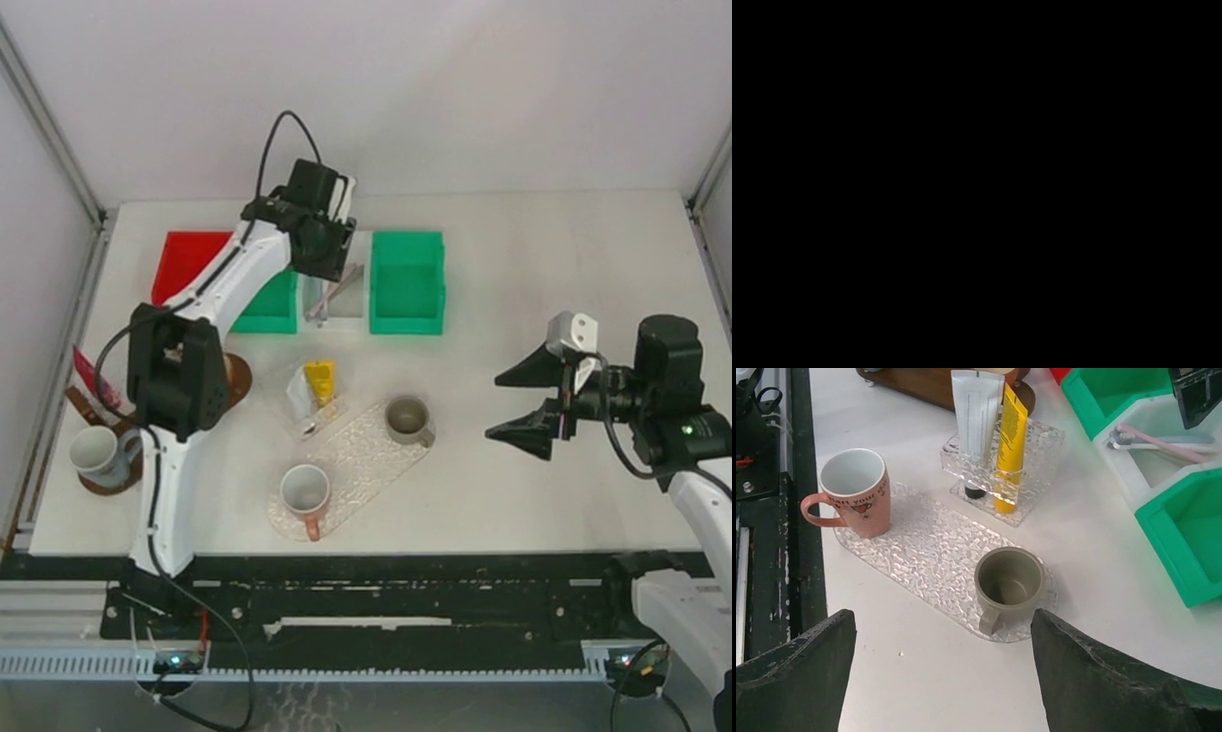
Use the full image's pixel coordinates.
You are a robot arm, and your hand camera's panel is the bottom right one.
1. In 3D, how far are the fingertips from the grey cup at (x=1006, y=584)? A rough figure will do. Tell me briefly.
Roughly 250 millimetres.
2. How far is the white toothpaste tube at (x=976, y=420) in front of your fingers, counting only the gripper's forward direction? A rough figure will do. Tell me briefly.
Something like 272 millimetres.
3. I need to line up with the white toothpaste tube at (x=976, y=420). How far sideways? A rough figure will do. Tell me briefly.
About 32 millimetres to the right.
